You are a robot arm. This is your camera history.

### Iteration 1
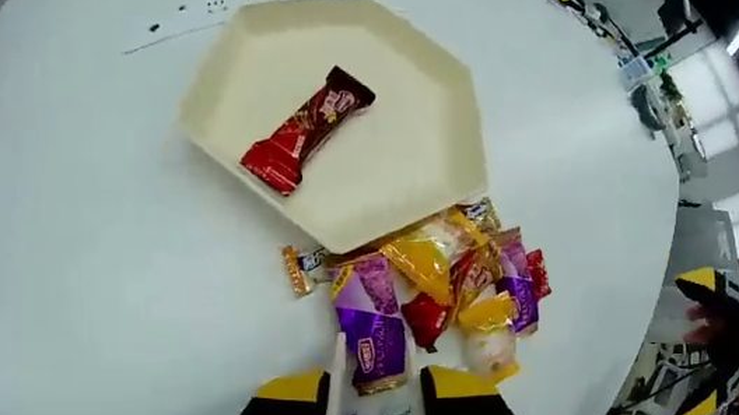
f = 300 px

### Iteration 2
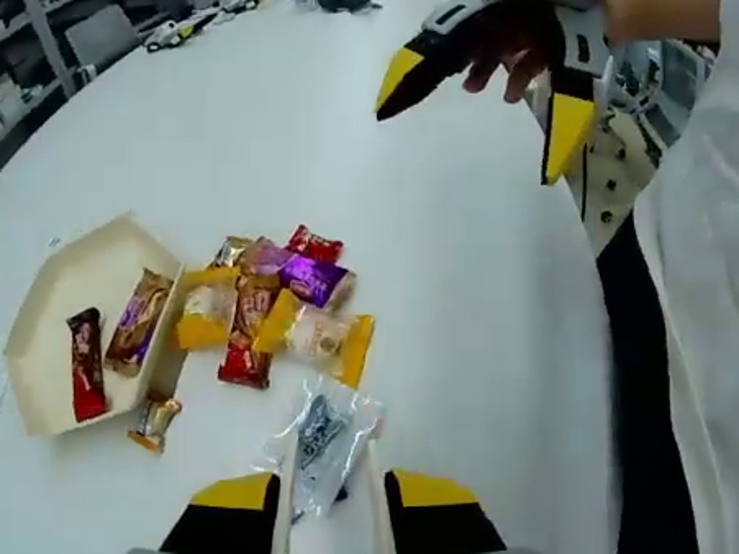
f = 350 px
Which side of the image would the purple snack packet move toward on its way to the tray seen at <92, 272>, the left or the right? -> left
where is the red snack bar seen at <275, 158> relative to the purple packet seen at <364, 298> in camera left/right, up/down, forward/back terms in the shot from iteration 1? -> 0.051 m left; 0.077 m up; 0.000 m forward
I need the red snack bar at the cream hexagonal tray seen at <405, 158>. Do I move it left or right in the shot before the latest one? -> right
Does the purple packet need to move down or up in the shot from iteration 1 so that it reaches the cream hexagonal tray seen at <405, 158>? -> up
